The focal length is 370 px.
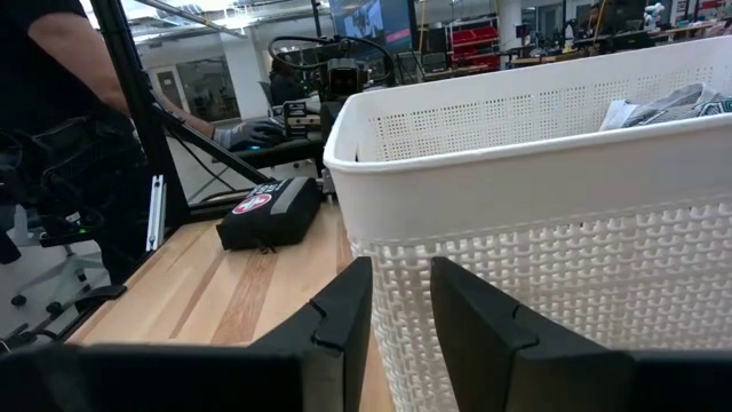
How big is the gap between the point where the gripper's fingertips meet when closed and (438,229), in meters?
0.018

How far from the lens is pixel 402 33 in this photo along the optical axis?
1.032m

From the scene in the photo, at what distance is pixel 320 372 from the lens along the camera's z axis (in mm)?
44

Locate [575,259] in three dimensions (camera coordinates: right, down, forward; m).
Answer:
(0.069, 0.017, 0.122)

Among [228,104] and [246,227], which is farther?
[228,104]

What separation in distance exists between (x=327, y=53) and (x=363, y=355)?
602 millimetres

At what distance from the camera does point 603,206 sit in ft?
0.370

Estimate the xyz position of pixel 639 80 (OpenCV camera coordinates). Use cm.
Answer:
(26.2, -12.2, 35.2)

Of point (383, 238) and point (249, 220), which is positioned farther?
point (249, 220)

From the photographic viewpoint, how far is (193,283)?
522 millimetres

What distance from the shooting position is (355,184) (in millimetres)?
111

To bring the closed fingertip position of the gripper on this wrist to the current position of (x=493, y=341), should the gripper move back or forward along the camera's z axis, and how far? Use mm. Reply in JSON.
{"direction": "back", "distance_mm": 45}

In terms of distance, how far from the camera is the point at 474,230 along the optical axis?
0.115 metres

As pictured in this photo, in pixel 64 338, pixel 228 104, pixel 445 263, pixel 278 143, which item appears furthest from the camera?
pixel 228 104

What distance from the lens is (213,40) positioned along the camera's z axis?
4838 mm

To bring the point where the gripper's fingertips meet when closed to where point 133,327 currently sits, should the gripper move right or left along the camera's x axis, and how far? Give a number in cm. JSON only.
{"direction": "left", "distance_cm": 28.7}

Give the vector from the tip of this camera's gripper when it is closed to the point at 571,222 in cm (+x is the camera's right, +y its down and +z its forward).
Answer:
(5.3, -1.4, 0.6)

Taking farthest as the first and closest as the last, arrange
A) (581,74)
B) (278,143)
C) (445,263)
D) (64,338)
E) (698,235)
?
1. (278,143)
2. (64,338)
3. (581,74)
4. (698,235)
5. (445,263)

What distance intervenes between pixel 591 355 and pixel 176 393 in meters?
0.043

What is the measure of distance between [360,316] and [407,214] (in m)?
0.043

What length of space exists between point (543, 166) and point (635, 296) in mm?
66

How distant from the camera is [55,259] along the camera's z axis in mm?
2318

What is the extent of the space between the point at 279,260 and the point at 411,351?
1.437ft

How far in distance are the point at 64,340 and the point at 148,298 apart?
0.096 m

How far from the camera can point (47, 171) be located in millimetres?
698

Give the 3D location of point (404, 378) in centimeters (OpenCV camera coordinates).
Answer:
(1.5, 6.5, 14.3)
